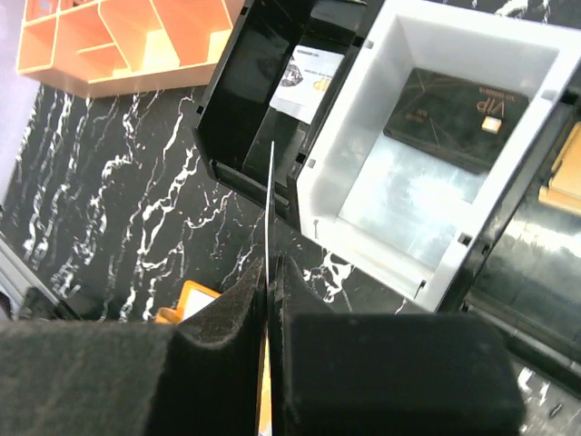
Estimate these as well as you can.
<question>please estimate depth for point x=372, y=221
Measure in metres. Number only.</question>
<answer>0.307</answer>
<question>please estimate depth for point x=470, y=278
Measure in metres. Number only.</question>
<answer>0.204</answer>
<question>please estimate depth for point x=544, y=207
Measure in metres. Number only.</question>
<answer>0.247</answer>
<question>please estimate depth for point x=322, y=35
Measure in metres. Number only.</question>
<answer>0.337</answer>
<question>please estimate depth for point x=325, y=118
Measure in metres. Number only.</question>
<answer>0.252</answer>
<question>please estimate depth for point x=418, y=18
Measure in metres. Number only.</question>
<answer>0.227</answer>
